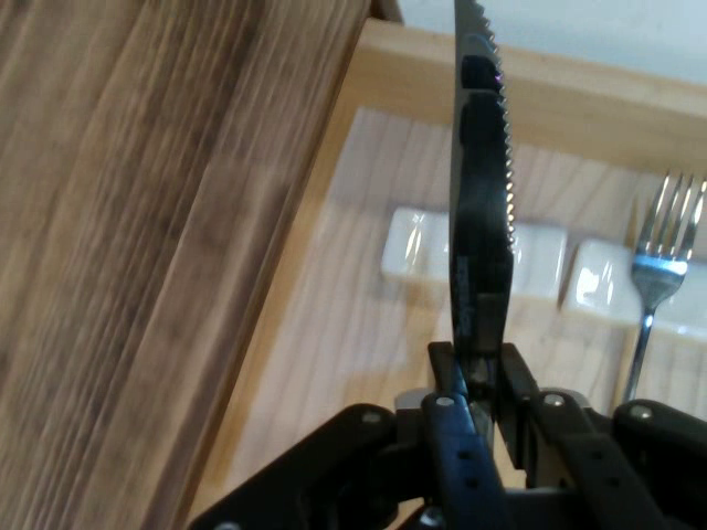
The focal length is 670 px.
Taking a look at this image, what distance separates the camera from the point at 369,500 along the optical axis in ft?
0.429

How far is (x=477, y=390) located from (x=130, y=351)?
8.59 inches

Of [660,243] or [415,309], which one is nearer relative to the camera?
[660,243]

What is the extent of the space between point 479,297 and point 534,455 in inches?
1.57

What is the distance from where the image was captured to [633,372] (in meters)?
0.373

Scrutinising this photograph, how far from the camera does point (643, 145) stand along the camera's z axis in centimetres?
36.0

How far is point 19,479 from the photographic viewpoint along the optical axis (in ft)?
1.100

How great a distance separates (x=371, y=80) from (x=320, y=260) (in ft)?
0.386

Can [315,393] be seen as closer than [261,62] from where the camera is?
No

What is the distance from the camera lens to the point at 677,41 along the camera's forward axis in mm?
377

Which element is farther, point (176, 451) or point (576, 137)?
point (576, 137)

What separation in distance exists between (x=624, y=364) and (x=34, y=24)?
0.388 m

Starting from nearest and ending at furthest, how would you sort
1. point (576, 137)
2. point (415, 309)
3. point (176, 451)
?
1. point (176, 451)
2. point (576, 137)
3. point (415, 309)

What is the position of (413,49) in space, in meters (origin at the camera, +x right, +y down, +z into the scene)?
(0.031, -0.112, 0.349)

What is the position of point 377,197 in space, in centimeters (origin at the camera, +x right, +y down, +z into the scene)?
(1.5, -4.4, 43.5)

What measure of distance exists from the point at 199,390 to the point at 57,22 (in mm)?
230

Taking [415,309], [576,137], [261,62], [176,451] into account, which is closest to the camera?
[176,451]

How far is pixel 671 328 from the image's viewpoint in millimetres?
359

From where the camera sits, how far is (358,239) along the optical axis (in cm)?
43.2

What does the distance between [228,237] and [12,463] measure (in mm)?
157

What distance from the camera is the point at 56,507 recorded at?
32.7 cm

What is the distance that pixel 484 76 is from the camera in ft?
0.481

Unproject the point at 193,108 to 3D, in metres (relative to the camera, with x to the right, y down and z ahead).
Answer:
(-0.084, -0.082, 0.352)
